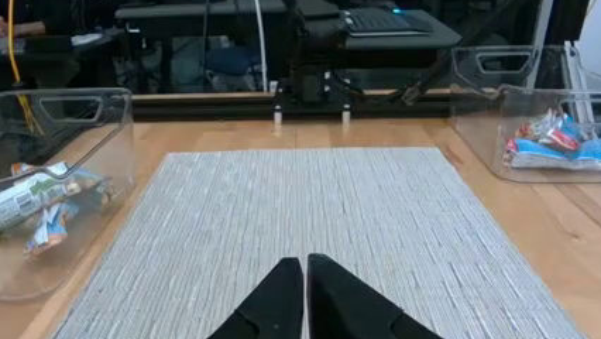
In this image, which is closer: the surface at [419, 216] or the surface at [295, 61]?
surface at [419, 216]
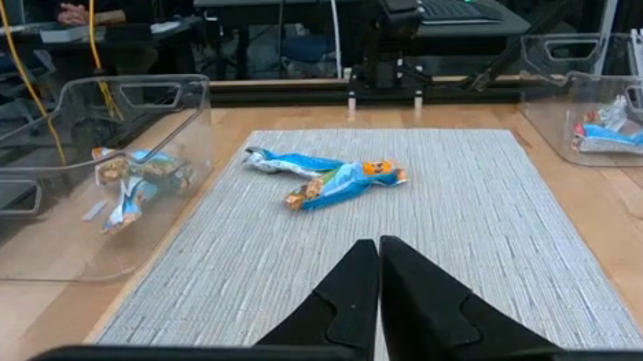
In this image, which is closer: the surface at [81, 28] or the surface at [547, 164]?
surface at [547, 164]
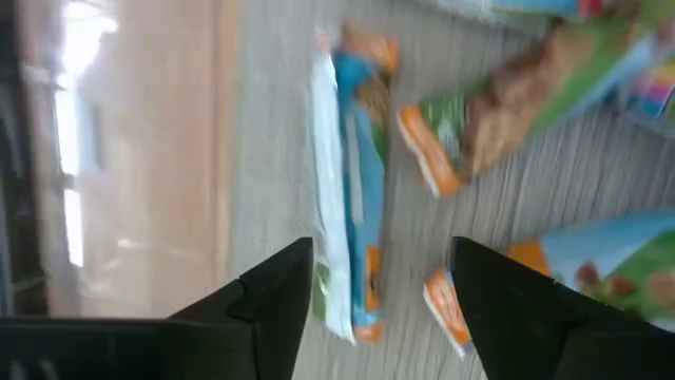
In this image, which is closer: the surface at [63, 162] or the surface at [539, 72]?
surface at [539, 72]
